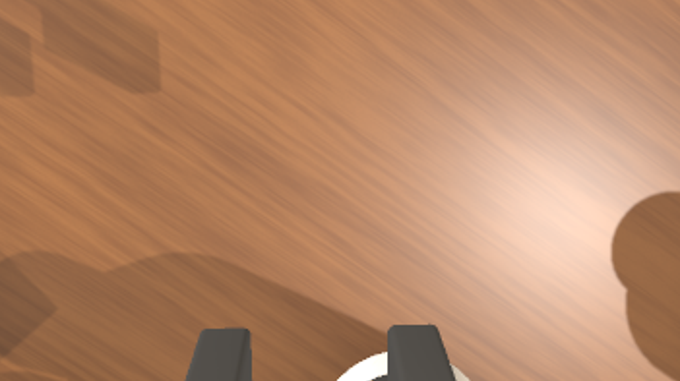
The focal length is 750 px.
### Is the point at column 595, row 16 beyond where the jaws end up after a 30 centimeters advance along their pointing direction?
nope

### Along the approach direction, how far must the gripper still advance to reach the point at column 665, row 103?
12.4 centimeters

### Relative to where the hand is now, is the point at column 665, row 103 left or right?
right

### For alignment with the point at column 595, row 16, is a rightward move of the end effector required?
yep

